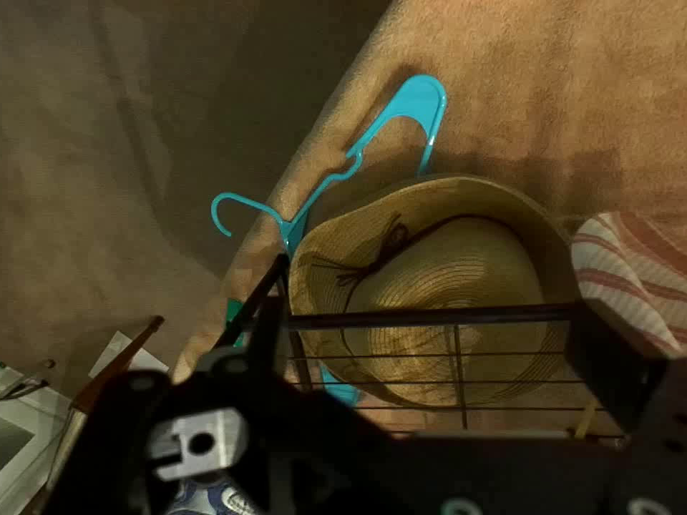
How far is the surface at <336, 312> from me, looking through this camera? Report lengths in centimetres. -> 56.1 centimetres
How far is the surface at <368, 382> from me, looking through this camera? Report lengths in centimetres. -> 52.7 centimetres
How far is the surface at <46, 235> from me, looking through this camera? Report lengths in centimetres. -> 165.1 centimetres
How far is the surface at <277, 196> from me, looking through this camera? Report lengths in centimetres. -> 58.2 centimetres
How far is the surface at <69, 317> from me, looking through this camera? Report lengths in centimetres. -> 180.2 centimetres
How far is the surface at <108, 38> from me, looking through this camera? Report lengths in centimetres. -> 129.1 centimetres
